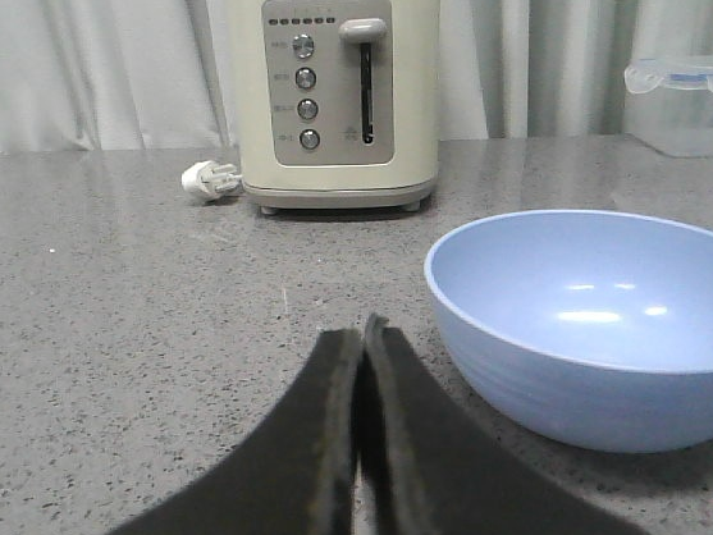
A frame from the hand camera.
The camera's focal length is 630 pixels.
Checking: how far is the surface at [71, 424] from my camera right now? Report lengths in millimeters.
approx. 260 mm
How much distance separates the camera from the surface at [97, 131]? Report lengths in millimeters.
approx. 697 mm
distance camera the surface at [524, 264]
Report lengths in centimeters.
approx. 30.0 cm
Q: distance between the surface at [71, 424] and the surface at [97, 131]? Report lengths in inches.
approx. 20.3 in
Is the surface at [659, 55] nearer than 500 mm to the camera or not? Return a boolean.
false
